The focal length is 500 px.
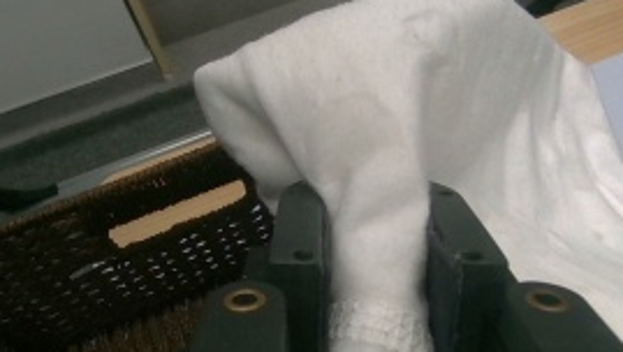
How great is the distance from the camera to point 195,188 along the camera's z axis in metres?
0.273

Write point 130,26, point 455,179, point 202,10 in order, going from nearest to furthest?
point 455,179 → point 130,26 → point 202,10

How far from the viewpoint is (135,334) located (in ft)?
1.055

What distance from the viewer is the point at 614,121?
391 mm

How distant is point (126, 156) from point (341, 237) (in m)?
1.286

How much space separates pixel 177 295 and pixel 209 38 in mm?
1325

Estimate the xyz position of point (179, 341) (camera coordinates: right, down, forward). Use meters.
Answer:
(-0.084, 0.105, 0.315)

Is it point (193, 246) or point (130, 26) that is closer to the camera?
point (193, 246)

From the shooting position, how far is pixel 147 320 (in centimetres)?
32.7

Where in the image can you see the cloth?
(424, 98)

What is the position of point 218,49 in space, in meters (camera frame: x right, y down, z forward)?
(-0.274, -0.373, 1.498)

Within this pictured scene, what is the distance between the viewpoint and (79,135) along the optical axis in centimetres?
135.0

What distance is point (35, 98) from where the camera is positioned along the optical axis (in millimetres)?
1345

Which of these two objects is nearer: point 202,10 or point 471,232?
point 471,232

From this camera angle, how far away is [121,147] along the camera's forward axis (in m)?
1.307

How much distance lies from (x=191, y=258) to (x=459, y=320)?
0.846ft

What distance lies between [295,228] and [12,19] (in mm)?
1352

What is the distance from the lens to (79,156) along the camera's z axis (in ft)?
4.275
